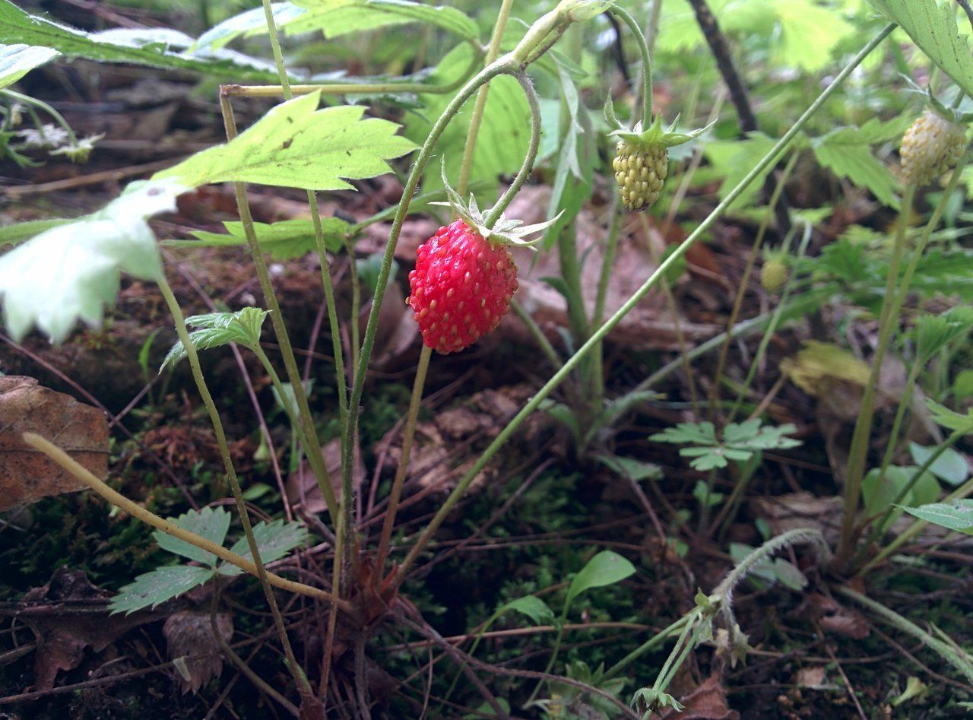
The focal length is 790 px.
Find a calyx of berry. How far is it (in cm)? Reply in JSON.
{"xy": [497, 228], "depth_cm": 9.8}
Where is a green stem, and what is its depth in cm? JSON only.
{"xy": [632, 303], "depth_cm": 10.9}
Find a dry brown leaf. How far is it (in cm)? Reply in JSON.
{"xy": [197, 643], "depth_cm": 11.3}
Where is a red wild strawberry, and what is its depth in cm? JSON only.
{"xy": [461, 287], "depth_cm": 9.5}
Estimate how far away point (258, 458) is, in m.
0.146
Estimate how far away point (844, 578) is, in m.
0.144
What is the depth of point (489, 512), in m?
0.149
